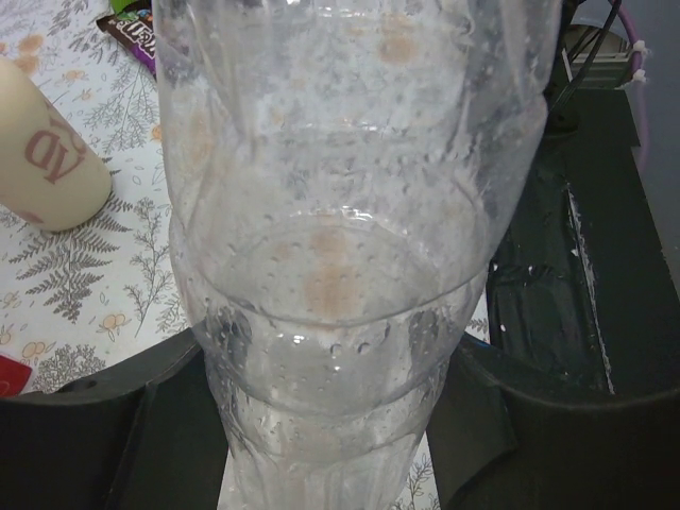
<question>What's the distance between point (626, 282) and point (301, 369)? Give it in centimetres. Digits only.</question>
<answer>29.2</answer>
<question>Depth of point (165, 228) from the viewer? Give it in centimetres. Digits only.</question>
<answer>33.6</answer>
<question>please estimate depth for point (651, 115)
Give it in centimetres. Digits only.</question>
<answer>34.9</answer>
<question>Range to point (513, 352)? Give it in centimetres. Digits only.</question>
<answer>27.2</answer>
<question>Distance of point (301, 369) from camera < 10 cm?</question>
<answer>yes</answer>
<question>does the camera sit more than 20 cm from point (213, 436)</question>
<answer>no</answer>
